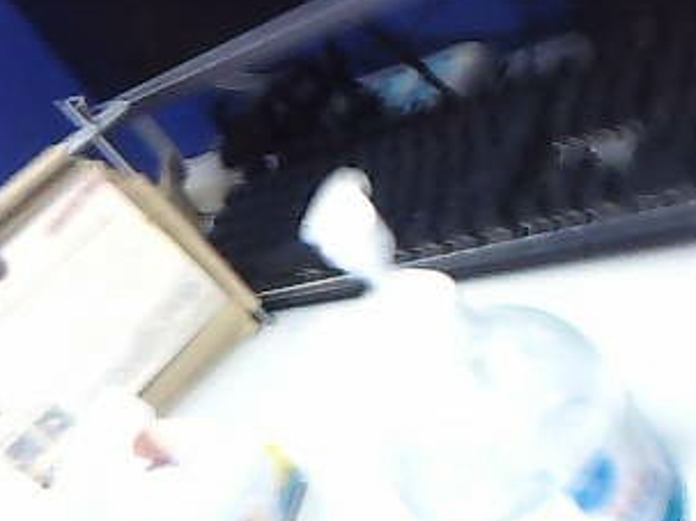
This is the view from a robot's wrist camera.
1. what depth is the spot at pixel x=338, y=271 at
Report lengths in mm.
around 606mm
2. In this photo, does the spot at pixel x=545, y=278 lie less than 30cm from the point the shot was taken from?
no
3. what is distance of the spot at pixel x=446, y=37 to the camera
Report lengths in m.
around 0.752m
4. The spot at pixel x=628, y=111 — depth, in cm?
around 50.5cm
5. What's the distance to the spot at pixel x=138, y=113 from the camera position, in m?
around 0.674m
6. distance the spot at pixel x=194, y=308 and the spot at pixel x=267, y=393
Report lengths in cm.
around 8.4cm
